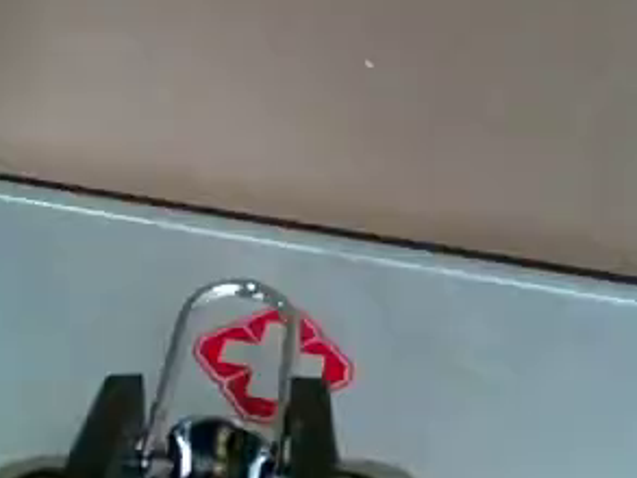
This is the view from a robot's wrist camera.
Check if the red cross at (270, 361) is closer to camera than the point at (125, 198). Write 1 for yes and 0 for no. 1
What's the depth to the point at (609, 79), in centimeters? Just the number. 19.3
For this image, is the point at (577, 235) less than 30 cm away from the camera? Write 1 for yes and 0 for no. 1
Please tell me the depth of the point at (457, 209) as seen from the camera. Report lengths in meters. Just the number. 0.221
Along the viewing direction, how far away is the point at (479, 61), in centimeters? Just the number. 19.5
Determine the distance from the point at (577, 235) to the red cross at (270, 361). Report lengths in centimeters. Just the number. 8.7
